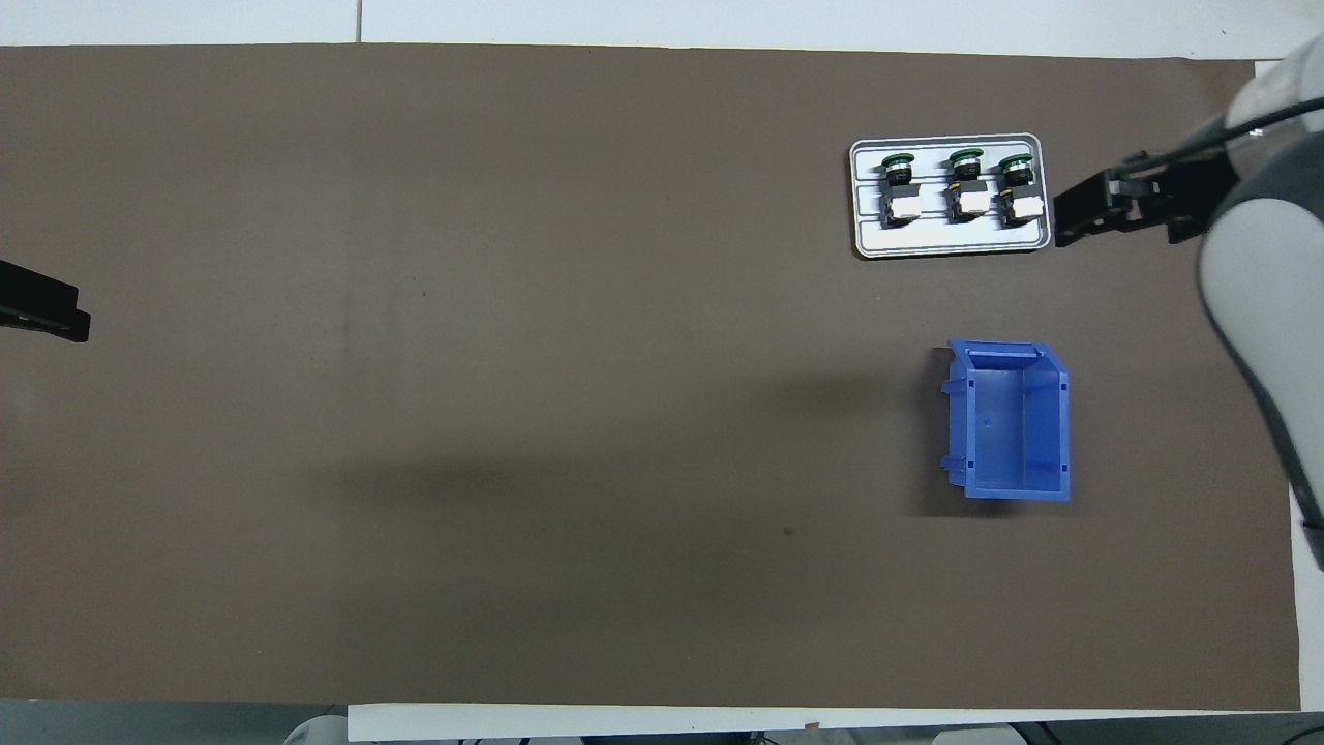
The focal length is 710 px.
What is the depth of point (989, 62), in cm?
88.5
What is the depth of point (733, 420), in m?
0.85
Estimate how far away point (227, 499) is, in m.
0.84
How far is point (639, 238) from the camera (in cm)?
86.9
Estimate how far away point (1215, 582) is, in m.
0.83
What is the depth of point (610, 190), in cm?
87.6
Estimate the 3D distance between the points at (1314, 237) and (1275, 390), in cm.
6.7
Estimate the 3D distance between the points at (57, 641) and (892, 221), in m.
1.09
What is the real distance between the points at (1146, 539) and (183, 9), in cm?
134.8
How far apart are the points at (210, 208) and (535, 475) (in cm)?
52.1
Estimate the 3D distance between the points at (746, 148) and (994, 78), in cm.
32.3
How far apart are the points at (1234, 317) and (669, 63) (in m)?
0.73
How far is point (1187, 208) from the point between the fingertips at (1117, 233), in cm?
12.3
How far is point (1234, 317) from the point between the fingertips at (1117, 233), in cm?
29.9
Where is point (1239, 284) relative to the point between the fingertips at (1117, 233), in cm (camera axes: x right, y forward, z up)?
-12.4, -26.9, -7.3
